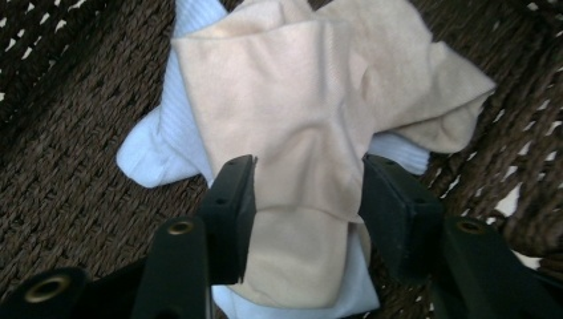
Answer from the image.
From the camera's viewpoint, the farther of pixel (x=493, y=294) and pixel (x=292, y=190) is pixel (x=292, y=190).
The photo places pixel (x=268, y=130) at a depth of 13.3 cm.
Pixel (x=262, y=250) sits 14.3 cm from the camera.
Of pixel (x=252, y=152) and pixel (x=24, y=63), the one sitting further away is pixel (x=24, y=63).
Pixel (x=468, y=198) sits 15.0 cm from the camera.
The segment joining pixel (x=468, y=198) and pixel (x=493, y=294) has a length of 11.6 cm.
